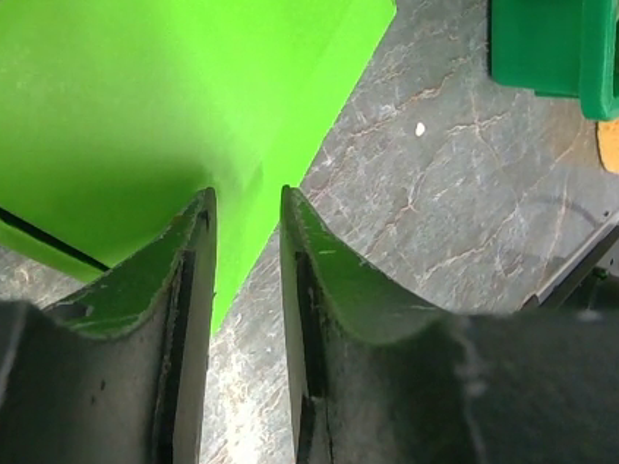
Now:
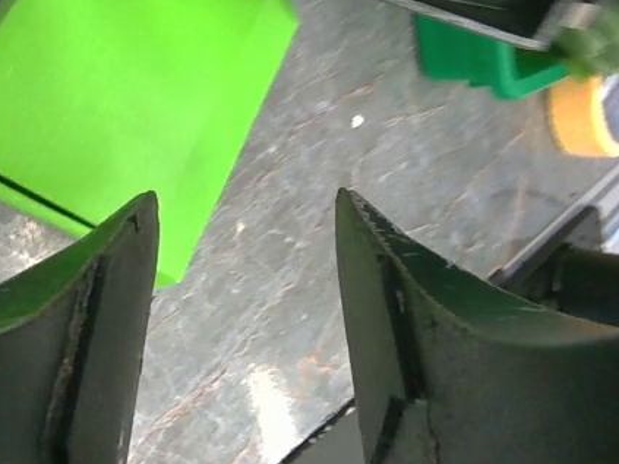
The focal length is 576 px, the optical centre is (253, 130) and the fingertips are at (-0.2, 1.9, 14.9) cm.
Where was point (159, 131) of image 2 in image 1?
[215, 145]
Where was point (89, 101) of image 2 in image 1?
[129, 105]
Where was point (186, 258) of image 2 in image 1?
[232, 296]
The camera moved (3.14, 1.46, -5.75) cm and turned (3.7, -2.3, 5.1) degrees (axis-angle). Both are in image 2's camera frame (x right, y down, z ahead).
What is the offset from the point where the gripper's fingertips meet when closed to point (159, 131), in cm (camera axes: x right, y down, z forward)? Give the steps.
Same point in image 1: (215, 145)
Lens distortion: small
Corrected for the turn = (215, 145) rotated by (-3.7, 2.3, -5.1) degrees = (241, 185)
Shift in x = 241 - 159 = 82 px
Pixels from centre = 241 - 253 = -12 px
Depth = (focal length · move right - pixels from centre · move ahead) / shift = (576 · 3.14 - (-12) · (-5.75)) / 82 = (1808.64 - 69) / 82 = 1739.64 / 82 = 21.2 cm
Right of the camera = (x - centre x) · depth / focal length = (159 - 253) · 21.2 / 576 = -3.5 cm
Down from the camera = (y - centre y) · depth / focal length = (131 - 130) · 21.2 / 576 = 0.0 cm
Offset = (right, down, depth) - fingertips = (-3.5, 0.0, 21.2) - (-0.2, 1.9, 14.9) = (-3.3, -1.9, 6.3) cm
Would the fingertips close on that exact spot? no
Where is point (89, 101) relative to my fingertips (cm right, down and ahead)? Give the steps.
Same point in image 1: (129, 105)
Lens distortion: small
Corrected for the turn = (129, 105) rotated by (-3.7, 2.3, -5.1) degrees = (153, 152)
Shift in x = 153 - 89 = 64 px
Pixels from centre = 153 - 253 = -100 px
Depth = (focal length · move right - pixels from centre · move ahead) / shift = (576 · 3.14 - (-100) · (-5.75)) / 64 = (1808.64 - 575) / 64 = 1233.64 / 64 = 19.3 cm
Right of the camera = (x - centre x) · depth / focal length = (89 - 253) · 19.3 / 576 = -5.5 cm
Down from the camera = (y - centre y) · depth / focal length = (101 - 130) · 19.3 / 576 = -1.0 cm
Offset = (right, down, depth) - fingertips = (-5.5, -1.0, 19.3) - (-0.2, 1.9, 14.9) = (-5.3, -2.9, 4.4) cm
Would the fingertips close on that exact spot? no
